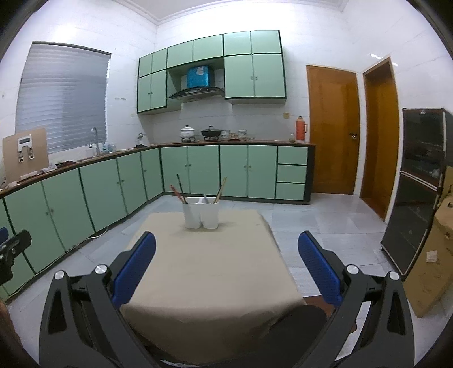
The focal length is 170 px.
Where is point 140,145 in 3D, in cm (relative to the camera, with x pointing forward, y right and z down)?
(223.5, -124.3, -57.4)

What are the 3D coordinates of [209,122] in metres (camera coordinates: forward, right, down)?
(2.672, -0.287, -1.014)

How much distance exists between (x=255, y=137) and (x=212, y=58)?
1.355m

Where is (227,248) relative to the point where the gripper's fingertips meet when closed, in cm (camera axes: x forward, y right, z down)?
(47.1, -0.2, 19.0)

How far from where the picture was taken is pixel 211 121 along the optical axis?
8.719ft

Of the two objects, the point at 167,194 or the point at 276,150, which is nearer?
the point at 276,150

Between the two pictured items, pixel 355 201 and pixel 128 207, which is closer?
pixel 128 207

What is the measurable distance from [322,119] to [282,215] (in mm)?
1576

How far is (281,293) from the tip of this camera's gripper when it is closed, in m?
0.390

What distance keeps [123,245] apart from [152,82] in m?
2.398

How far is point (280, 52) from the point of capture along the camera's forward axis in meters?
1.684

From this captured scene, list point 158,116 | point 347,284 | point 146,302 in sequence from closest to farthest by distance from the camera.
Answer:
point 347,284
point 146,302
point 158,116

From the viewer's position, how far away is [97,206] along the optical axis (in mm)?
1408

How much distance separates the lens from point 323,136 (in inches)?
89.45

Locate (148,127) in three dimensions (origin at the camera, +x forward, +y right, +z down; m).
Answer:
(2.821, -1.447, -1.072)

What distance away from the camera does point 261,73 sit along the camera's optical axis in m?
1.850

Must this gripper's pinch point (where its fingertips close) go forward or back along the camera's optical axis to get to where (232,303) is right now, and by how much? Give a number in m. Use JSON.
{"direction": "forward", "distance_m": 0.241}

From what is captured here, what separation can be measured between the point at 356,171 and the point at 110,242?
135.89 inches

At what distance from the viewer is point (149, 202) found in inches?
89.92

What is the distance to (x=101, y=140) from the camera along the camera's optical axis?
6.193 feet

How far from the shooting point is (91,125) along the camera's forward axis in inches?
65.68

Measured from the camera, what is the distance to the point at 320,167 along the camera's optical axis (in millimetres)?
2424

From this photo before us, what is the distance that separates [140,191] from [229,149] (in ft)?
4.185

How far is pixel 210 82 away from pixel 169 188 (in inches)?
68.99

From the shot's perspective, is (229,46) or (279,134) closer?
(229,46)

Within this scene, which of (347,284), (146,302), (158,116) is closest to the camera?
(347,284)

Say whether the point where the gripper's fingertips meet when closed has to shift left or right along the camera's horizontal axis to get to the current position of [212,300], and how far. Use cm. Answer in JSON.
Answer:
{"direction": "left", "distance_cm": 3.8}
